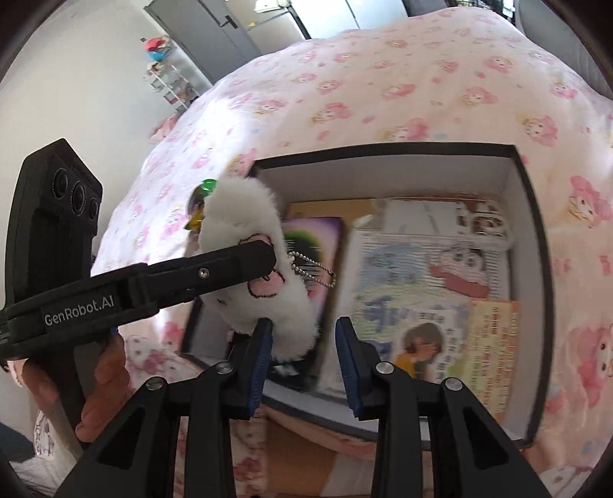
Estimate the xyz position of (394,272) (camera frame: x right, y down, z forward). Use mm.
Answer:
(87, 10, 215)

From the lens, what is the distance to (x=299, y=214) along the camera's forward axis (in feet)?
1.04

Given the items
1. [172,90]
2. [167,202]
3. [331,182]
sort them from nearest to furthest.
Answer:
[331,182], [167,202], [172,90]

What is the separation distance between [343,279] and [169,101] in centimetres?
288.3

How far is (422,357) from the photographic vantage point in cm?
17.3

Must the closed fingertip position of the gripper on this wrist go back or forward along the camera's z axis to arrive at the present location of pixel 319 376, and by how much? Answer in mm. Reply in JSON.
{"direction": "forward", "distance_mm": 74}

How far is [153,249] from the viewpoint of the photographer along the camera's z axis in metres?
0.49

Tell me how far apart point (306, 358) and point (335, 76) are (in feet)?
2.26

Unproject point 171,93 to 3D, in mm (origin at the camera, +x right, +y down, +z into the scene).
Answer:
(-1458, -1838, 1787)

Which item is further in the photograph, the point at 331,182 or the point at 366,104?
the point at 366,104

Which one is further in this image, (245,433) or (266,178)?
(266,178)

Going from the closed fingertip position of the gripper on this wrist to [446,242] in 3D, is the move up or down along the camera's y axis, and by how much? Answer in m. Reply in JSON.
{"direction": "up", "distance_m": 0.055}

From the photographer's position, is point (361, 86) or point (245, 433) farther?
point (361, 86)

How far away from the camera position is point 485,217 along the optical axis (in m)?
0.19

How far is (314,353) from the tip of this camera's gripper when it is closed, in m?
0.10

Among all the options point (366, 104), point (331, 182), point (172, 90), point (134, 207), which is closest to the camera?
point (331, 182)

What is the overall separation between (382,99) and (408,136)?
161 millimetres

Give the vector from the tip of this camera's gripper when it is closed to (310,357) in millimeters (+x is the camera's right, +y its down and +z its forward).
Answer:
(5, 55, 84)

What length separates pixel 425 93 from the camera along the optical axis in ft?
1.12

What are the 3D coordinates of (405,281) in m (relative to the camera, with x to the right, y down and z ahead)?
(0.095, 0.019, 0.206)

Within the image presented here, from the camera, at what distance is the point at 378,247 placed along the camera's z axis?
233mm

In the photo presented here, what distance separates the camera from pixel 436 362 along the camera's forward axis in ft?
0.54

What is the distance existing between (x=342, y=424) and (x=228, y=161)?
0.54m

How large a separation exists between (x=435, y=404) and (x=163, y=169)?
0.99 meters

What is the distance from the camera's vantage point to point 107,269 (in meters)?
0.58

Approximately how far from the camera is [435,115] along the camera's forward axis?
0.31 metres

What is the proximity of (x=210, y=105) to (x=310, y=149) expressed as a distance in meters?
0.69
